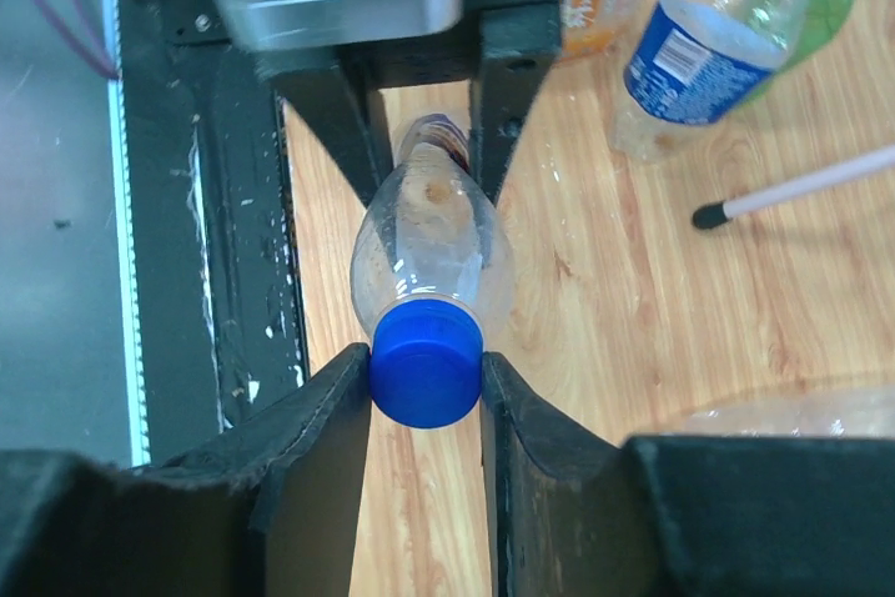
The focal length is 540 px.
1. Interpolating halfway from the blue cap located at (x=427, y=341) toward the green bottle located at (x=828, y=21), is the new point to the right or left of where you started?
right
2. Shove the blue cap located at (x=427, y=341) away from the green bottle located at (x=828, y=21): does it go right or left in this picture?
left
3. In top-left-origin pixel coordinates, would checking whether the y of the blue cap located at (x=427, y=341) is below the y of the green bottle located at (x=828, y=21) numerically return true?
no
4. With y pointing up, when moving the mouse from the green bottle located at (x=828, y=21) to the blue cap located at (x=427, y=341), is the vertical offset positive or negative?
negative
